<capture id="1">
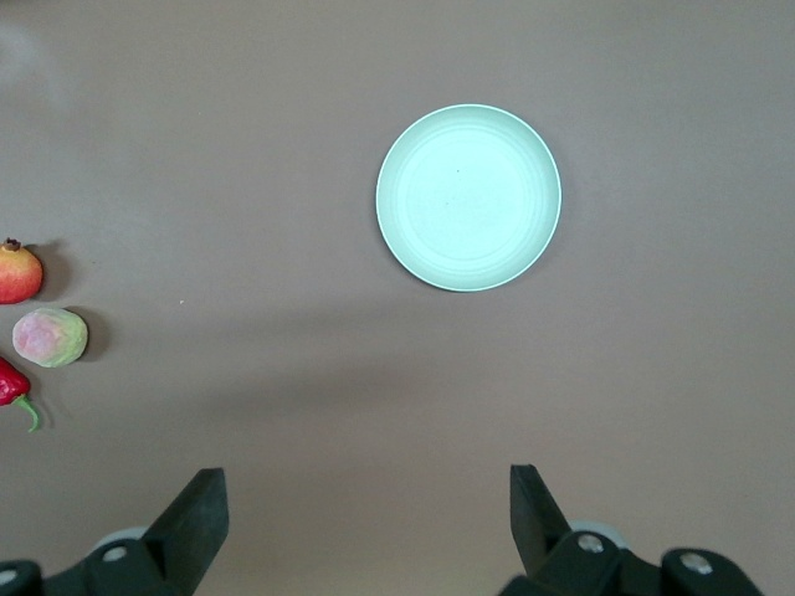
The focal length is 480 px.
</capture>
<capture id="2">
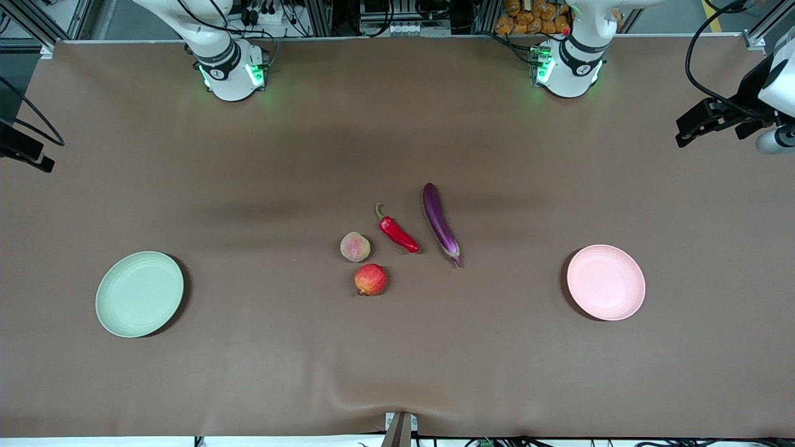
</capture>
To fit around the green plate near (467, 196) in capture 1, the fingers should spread 0.227m.
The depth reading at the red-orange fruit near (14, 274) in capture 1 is 0.585m.
